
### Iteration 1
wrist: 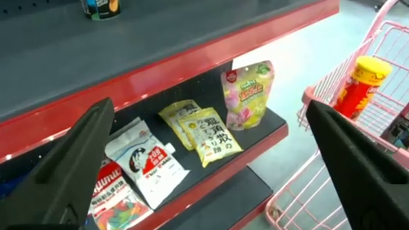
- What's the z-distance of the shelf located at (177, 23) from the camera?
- Roughly 16.0 inches.
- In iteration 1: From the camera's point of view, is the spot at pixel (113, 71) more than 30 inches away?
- No.

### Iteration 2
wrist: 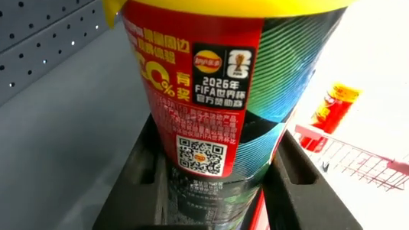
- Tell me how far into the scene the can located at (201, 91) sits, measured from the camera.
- Roughly 2.2 inches.
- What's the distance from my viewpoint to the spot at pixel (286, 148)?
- Roughly 3.8 inches.
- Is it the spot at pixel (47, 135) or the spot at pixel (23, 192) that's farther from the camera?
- The spot at pixel (47, 135).

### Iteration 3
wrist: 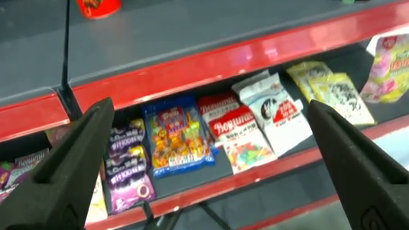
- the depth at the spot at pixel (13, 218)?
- Roughly 2.4 inches.
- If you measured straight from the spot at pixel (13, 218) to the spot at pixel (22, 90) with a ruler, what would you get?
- Roughly 11.1 inches.
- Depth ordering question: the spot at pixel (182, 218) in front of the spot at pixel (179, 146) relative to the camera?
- No.
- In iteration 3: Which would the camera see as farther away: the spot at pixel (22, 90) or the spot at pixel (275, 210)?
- The spot at pixel (275, 210).
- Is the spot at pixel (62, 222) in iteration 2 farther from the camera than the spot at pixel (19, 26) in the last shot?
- No.
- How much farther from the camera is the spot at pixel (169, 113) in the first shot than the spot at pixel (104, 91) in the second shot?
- 20.0 inches.
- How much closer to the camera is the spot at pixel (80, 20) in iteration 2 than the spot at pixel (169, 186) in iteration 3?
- 10.8 inches.
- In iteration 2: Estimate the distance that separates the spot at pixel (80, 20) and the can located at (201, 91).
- Roughly 13.9 inches.
